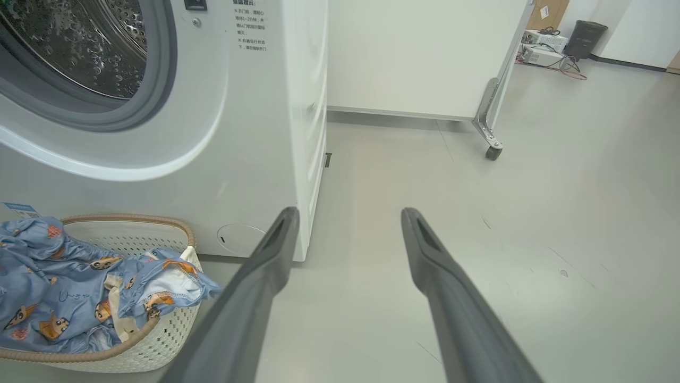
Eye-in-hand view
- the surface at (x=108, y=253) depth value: 19in
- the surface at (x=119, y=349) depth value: 12in
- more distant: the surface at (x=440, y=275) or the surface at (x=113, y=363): the surface at (x=113, y=363)
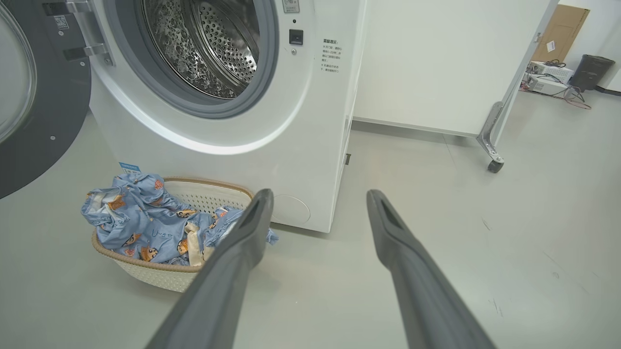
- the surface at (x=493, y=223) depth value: 28in
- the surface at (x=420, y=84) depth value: 39in
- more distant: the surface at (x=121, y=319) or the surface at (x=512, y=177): the surface at (x=512, y=177)
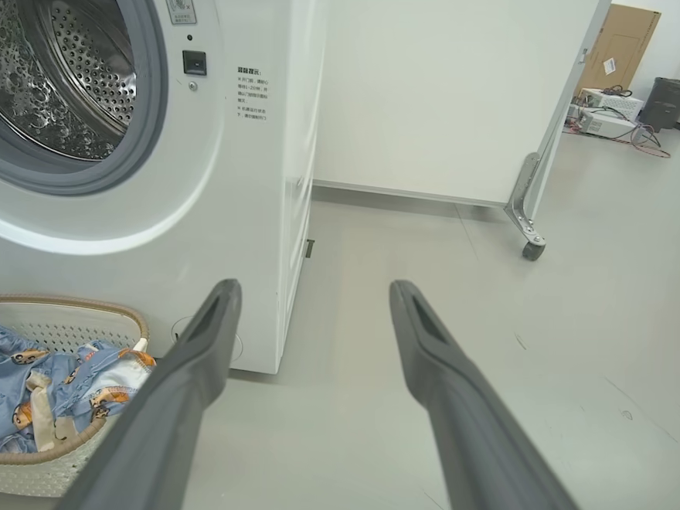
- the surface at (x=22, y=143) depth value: 18in
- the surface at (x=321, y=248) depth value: 38in
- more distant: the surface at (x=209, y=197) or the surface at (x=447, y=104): the surface at (x=447, y=104)
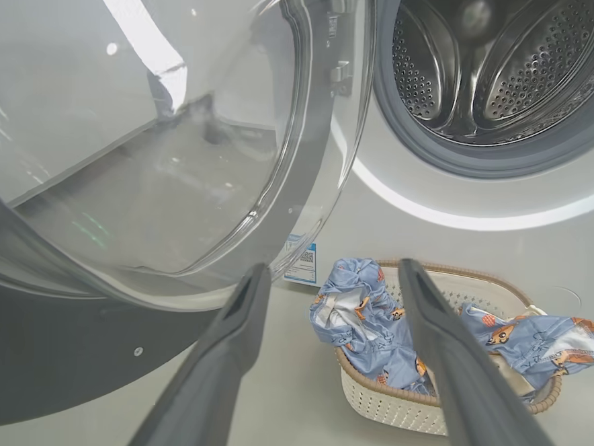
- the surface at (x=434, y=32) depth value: 26in
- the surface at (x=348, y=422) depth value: 19in
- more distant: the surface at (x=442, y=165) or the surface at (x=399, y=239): the surface at (x=399, y=239)
